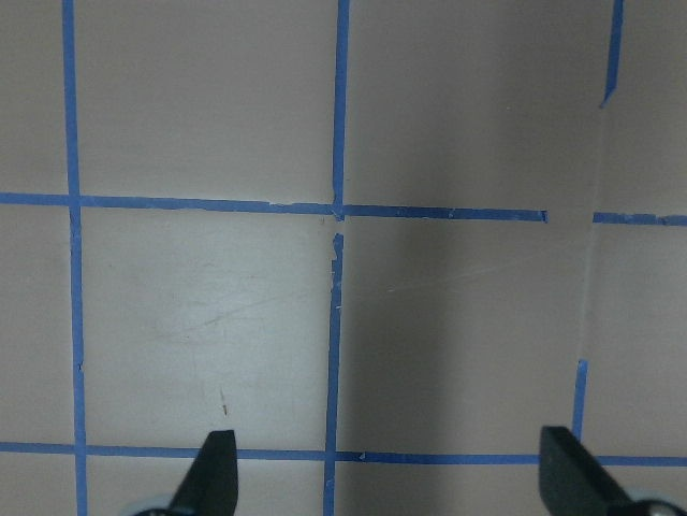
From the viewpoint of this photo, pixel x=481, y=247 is 0.465 metres away.
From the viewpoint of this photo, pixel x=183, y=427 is 0.481 metres away.
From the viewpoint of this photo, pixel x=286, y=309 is 0.469 metres away.
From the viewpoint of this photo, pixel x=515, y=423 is 0.487 metres away.
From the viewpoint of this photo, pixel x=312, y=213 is 0.458 metres away.
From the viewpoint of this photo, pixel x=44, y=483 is 0.485 metres away.
